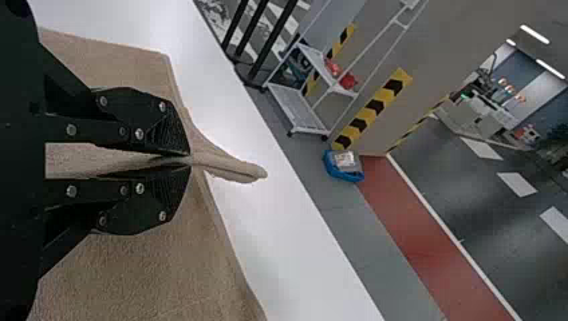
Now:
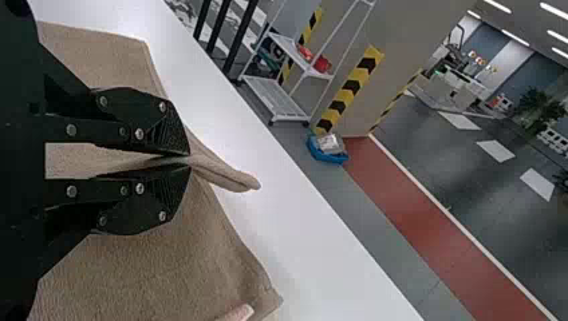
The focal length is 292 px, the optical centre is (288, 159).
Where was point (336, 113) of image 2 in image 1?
[357, 130]
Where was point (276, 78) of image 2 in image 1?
[300, 88]
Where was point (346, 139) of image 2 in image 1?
[363, 158]
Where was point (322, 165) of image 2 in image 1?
[335, 182]
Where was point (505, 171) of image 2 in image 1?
[525, 207]
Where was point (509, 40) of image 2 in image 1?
[543, 71]
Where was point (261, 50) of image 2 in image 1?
[289, 59]
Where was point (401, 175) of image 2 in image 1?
[415, 201]
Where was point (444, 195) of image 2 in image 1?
[456, 226]
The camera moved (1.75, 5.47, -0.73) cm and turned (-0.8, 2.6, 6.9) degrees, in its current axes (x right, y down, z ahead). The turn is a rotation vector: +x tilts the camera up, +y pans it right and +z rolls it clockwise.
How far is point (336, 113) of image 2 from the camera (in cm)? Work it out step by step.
In image 1: (357, 130)
Lens distortion: small
Without the rotation = (357, 130) rotated by (0.8, -2.6, -6.9) degrees = (339, 119)
Disparity in y = 119 - 113 = 6 px, too small to triangulate
Depth by eye ≈ 232.6 cm
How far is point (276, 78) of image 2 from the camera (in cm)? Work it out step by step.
In image 1: (300, 88)
Lens distortion: small
Without the rotation = (300, 88) rotated by (0.8, -2.6, -6.9) degrees = (278, 84)
Disparity in y = 84 - 78 = 6 px, too small to triangulate
Depth by eye ≈ 277.4 cm
